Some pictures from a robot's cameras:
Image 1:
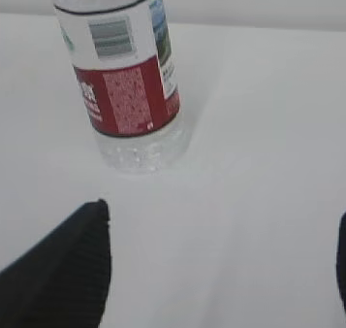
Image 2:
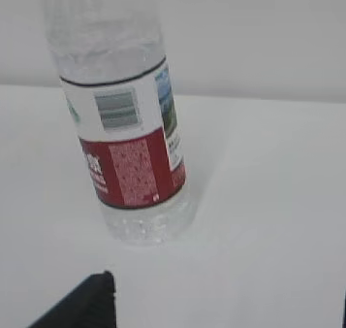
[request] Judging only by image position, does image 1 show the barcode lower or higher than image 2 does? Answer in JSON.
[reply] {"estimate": "higher"}
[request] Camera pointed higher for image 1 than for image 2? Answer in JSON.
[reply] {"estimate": "no"}
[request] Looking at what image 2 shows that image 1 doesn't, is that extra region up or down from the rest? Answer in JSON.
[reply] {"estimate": "up"}
